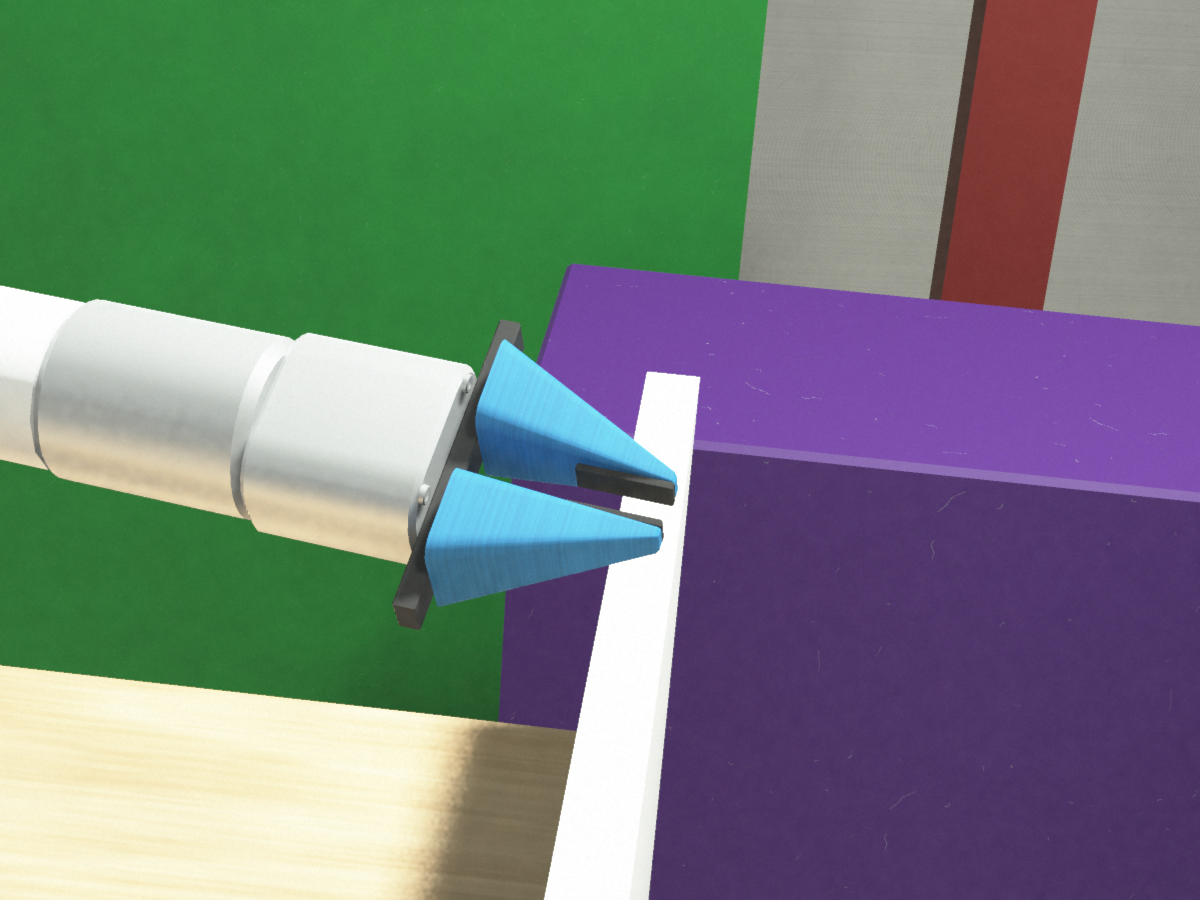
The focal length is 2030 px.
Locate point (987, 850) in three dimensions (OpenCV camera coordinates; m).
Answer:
(0.235, 0.243, 1.228)

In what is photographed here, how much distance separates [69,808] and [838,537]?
1.700 feet

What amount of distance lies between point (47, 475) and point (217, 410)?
120.4cm

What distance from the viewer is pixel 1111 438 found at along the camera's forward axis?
46.11 inches

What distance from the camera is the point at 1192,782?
1193 mm

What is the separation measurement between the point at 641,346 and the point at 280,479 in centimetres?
75.4

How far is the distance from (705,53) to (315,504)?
1.003 metres

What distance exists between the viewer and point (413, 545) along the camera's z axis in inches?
19.77

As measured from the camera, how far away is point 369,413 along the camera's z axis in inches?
19.88

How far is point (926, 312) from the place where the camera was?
132.7 cm

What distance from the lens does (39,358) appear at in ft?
1.695

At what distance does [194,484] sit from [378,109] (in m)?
1.014

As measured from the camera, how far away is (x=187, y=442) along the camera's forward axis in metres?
0.506

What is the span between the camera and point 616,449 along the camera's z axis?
507 mm

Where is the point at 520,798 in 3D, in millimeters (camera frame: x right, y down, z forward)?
(-31, 135, 782)

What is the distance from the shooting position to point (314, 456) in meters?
0.500

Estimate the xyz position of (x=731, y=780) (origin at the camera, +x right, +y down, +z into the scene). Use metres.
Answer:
(0.079, 0.200, 1.224)

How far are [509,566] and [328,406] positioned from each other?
6.1 centimetres
